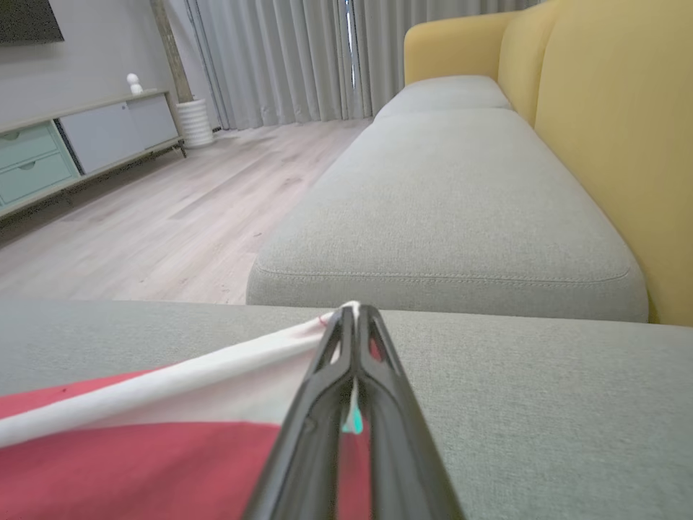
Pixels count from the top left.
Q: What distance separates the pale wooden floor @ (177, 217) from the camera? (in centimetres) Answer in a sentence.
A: Measured from the camera, the pale wooden floor @ (177, 217) is 176.5 centimetres away.
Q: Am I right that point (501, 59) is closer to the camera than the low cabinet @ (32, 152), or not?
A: No.
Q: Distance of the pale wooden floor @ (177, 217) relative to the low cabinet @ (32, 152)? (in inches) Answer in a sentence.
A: Measured in 3D, the distance from the low cabinet @ (32, 152) to the pale wooden floor @ (177, 217) is 33.9 inches.
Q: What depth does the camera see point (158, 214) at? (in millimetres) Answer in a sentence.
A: The estimated depth of point (158, 214) from the camera is 1838 millimetres.
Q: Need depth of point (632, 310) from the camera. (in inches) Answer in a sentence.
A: From where the picture was taken, point (632, 310) is about 16.5 inches away.
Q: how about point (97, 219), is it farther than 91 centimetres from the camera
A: Yes.
